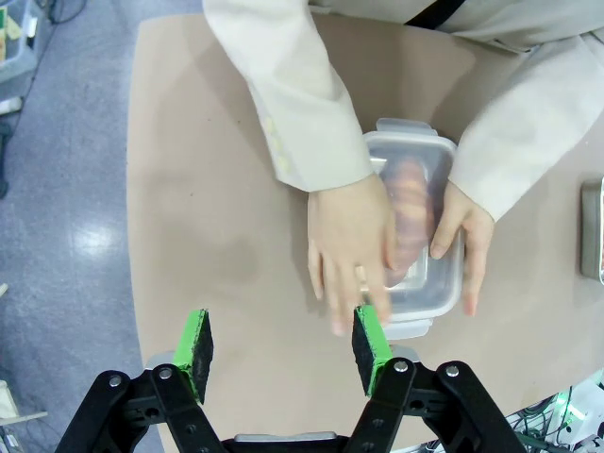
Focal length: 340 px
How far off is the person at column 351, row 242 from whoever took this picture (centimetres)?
30 cm
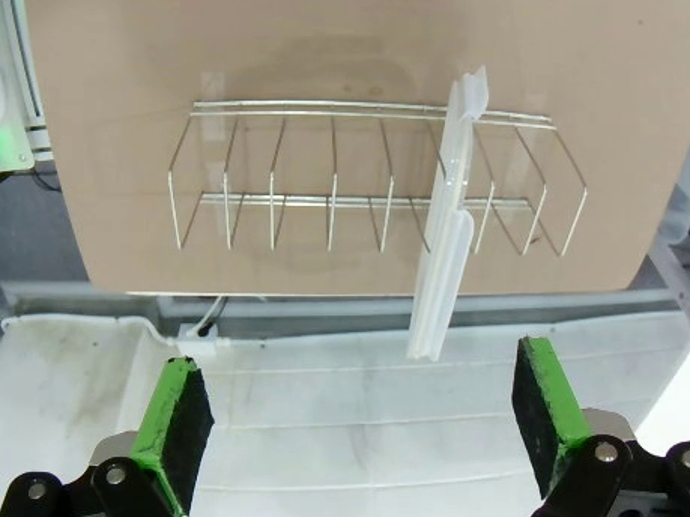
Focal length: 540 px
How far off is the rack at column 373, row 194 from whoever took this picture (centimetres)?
48 cm
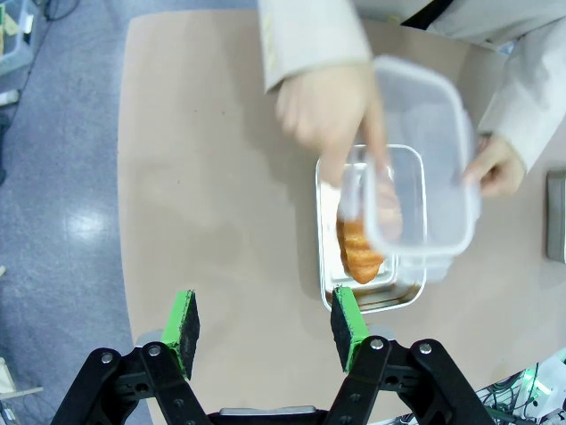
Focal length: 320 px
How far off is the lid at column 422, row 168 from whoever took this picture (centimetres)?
36 cm
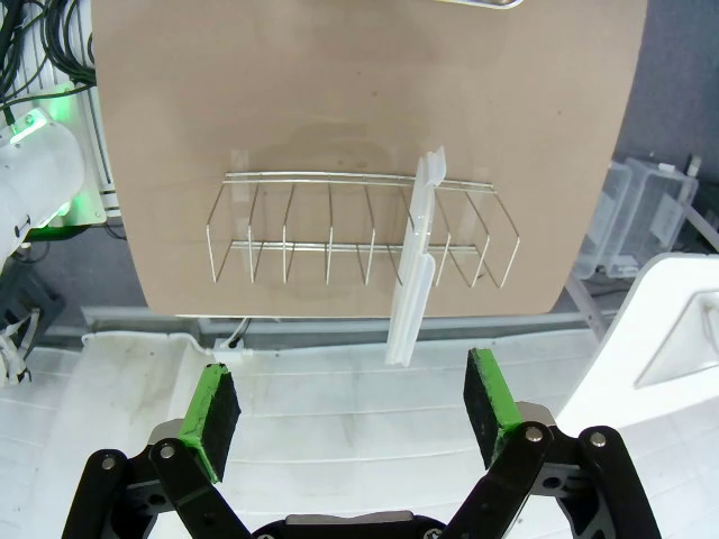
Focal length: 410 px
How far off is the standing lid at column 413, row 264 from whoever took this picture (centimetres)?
31 cm
